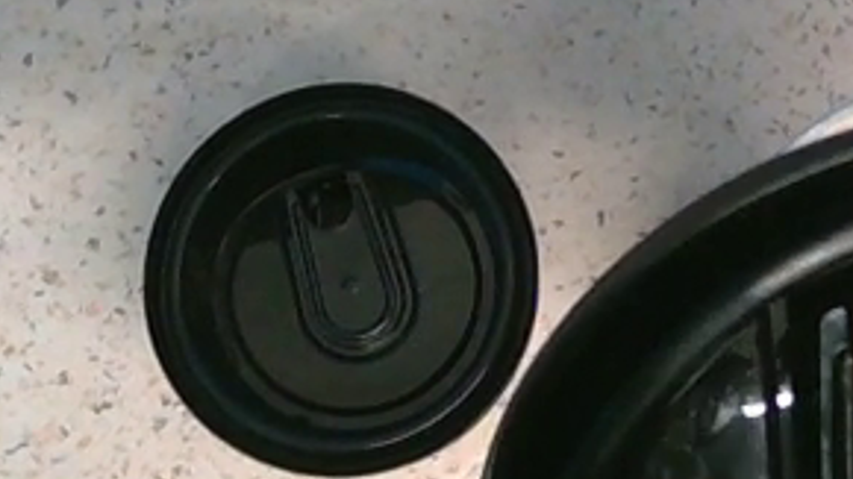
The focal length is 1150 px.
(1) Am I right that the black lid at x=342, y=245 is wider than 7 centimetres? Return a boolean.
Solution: True
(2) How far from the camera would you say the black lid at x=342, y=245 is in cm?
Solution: 27.5 centimetres
